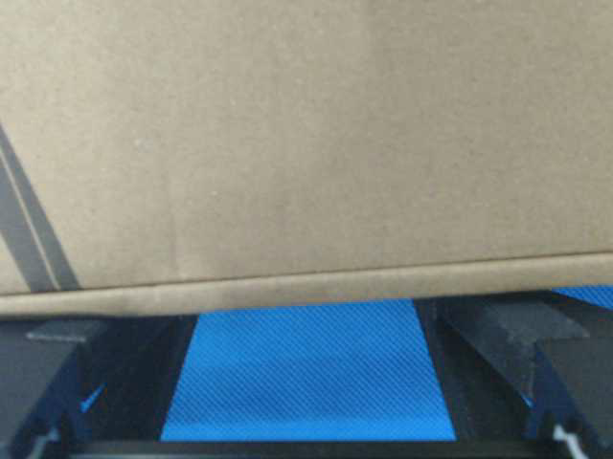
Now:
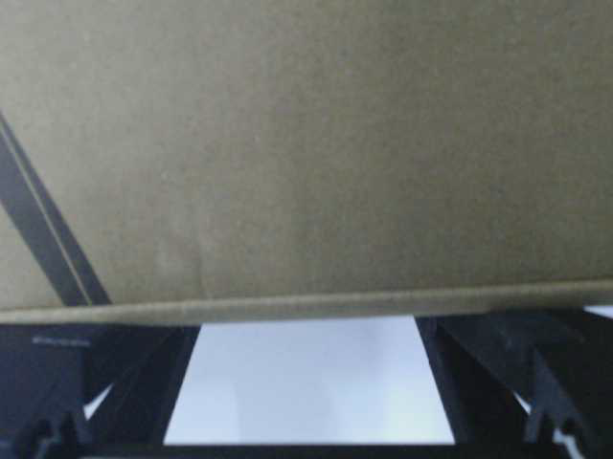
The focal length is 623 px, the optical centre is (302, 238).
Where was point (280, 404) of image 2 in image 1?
out of view
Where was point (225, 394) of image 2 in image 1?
out of view
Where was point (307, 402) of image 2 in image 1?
out of view
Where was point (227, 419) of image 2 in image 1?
out of view
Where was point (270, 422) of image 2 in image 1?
out of view
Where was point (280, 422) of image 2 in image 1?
out of view
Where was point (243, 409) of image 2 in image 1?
out of view
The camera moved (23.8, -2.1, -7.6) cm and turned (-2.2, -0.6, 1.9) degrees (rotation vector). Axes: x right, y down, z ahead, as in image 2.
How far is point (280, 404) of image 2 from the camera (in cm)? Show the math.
Same point in image 1: out of view, so can't triangulate
Depth: about 28.1 cm
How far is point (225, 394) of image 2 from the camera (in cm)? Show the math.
Same point in image 1: out of view, so can't triangulate
Depth: about 27.9 cm
